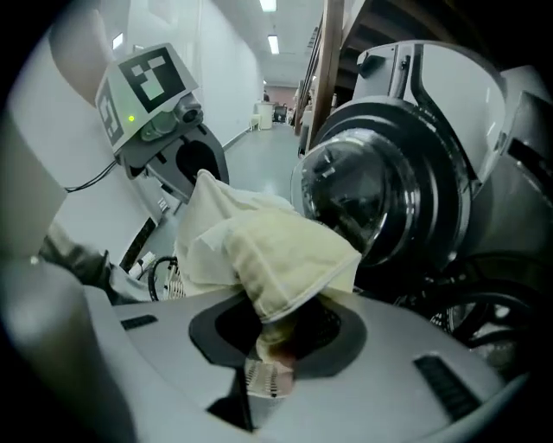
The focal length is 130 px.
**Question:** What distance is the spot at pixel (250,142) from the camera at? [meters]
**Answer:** approximately 2.221 meters

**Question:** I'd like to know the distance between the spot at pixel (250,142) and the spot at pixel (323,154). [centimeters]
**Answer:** approximately 244.1 centimeters

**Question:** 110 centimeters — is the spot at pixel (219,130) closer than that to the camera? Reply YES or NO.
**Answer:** NO

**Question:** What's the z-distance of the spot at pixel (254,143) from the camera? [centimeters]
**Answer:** approximately 219.2 centimeters

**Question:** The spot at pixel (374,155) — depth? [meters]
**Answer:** approximately 0.180 meters

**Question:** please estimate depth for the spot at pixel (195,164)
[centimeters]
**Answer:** approximately 14.7 centimeters

